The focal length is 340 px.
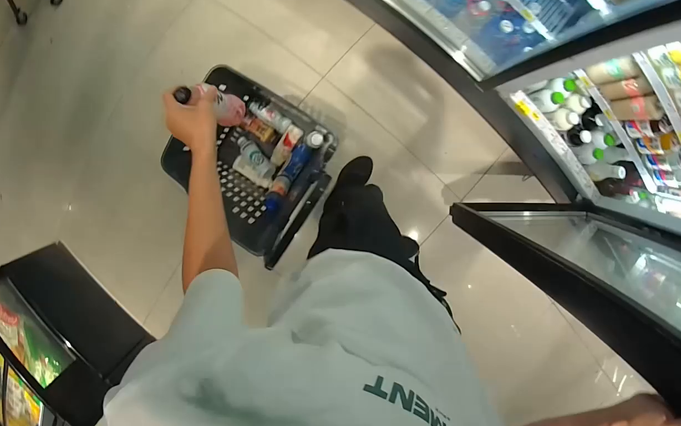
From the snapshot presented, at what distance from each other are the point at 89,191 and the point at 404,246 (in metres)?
1.93

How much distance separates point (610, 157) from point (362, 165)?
3.621 feet

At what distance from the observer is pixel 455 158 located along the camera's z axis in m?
1.51

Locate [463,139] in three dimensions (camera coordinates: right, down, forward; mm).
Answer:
(563, -343, 1473)

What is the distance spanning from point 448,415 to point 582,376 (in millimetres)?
2210

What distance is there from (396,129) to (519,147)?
22.55 inches

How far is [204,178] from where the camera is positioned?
469 millimetres

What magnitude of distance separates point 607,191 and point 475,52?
2.560 feet

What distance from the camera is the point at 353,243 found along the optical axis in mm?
1472

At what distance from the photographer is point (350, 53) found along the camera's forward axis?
1462mm

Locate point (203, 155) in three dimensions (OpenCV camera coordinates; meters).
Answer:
(-0.204, -0.089, 0.478)

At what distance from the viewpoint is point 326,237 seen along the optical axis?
154.8 cm

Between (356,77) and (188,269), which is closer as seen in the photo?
(188,269)

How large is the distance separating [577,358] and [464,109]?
1635mm

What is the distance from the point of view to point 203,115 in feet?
1.65

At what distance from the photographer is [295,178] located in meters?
1.41

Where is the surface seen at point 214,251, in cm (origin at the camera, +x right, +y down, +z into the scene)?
(-17.5, 5.2, 45.1)

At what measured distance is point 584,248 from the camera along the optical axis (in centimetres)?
120.9

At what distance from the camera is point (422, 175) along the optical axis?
1.56 metres
